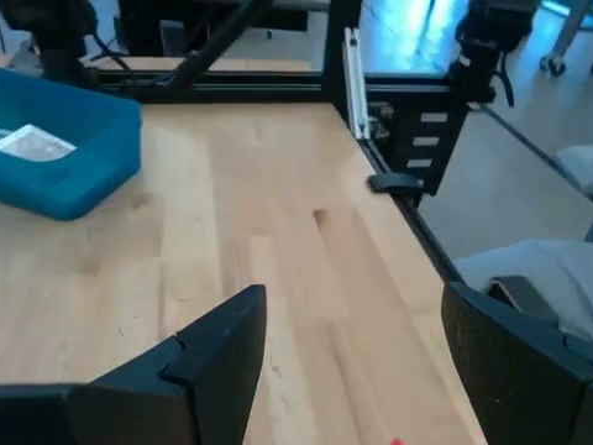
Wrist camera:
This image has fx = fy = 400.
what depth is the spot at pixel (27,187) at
About 33.6 cm.
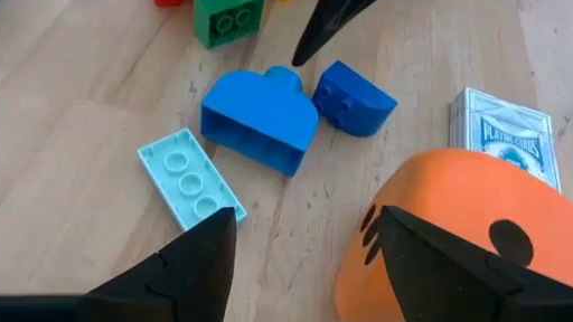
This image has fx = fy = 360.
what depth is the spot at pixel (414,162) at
About 16.4 cm.
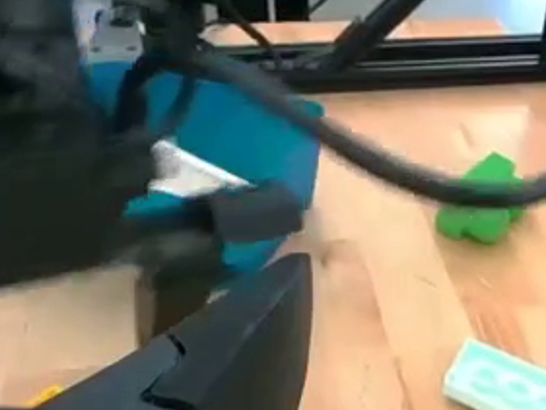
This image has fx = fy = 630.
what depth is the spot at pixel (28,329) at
About 36.3 cm.
